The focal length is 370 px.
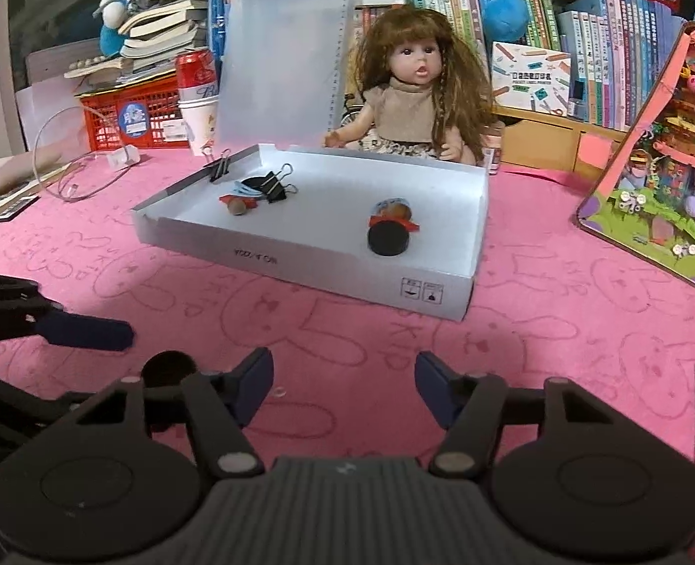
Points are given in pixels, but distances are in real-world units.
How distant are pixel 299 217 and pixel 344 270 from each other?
0.13 metres

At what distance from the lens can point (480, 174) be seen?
0.38 metres

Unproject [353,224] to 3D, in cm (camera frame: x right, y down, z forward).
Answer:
(0.6, -5.3, 33.9)

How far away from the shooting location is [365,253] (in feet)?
0.99

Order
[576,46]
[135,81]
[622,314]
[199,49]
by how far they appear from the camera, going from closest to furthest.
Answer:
[622,314] → [576,46] → [199,49] → [135,81]

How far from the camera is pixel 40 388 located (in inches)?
6.83

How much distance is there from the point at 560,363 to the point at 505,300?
67 millimetres

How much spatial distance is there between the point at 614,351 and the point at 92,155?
0.94 meters

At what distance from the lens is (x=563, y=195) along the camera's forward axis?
41.8 centimetres

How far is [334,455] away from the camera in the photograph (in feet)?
0.52

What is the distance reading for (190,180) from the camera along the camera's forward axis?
0.37 metres

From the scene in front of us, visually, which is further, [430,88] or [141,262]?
[430,88]

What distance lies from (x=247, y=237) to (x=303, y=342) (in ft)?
0.29

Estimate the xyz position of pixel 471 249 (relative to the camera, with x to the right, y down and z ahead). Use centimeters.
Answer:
(10.6, -2.7, 30.4)

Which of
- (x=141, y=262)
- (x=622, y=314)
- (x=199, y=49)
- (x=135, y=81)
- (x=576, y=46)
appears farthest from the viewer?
(x=135, y=81)

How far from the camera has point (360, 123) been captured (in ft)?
1.55

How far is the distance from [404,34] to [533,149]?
0.25m

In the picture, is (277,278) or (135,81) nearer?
(277,278)

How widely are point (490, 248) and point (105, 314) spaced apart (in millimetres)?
320

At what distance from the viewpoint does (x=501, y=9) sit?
0.38 m

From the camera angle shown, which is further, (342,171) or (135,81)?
(135,81)

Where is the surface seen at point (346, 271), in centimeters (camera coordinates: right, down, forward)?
(-0.1, -0.7, 24.2)

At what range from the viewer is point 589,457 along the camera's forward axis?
5.1cm
